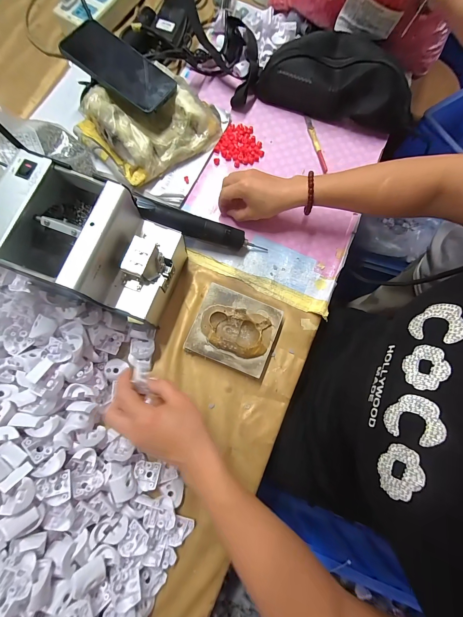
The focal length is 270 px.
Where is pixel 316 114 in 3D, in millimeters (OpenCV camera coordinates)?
(157, -359, 494)

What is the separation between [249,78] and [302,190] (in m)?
0.28

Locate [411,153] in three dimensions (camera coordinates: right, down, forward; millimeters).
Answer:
(351, -303, 522)

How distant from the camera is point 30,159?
0.954ft

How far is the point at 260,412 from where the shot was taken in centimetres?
38.4

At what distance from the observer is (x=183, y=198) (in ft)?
1.45

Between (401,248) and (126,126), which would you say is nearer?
(126,126)

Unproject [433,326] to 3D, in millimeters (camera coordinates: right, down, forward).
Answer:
(156, 14, 206)

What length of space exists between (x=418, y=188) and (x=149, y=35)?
55.2 cm

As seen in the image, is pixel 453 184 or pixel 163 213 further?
pixel 163 213

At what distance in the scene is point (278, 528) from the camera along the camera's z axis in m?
0.26

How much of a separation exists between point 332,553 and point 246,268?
0.57 m

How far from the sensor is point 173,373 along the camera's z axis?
1.258 feet

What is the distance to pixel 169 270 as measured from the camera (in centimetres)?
35.0

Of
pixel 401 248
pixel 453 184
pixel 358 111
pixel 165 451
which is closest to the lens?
pixel 165 451

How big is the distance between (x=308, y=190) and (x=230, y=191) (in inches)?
4.31

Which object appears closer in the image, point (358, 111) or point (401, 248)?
point (358, 111)

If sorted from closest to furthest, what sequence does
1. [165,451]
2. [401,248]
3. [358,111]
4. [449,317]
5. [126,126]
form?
[449,317] → [165,451] → [126,126] → [358,111] → [401,248]

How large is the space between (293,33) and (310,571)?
2.746 feet

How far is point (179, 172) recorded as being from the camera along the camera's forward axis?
0.45 metres

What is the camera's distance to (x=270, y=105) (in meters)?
0.51

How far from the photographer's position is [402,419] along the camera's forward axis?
7.74 inches

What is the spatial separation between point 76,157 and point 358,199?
0.44 m
